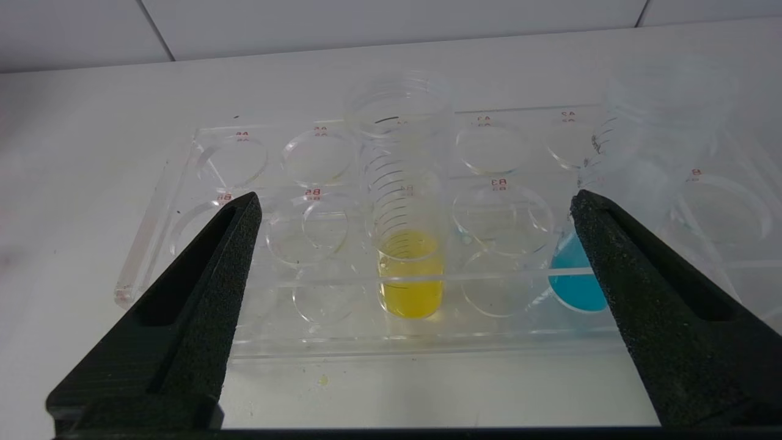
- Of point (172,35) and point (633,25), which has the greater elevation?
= point (172,35)
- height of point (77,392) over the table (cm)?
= 13.7
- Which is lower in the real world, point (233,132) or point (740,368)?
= point (233,132)
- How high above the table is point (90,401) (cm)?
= 13.8
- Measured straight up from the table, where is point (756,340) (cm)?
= 12.7
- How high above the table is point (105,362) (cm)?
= 13.5
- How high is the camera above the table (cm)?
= 19.8
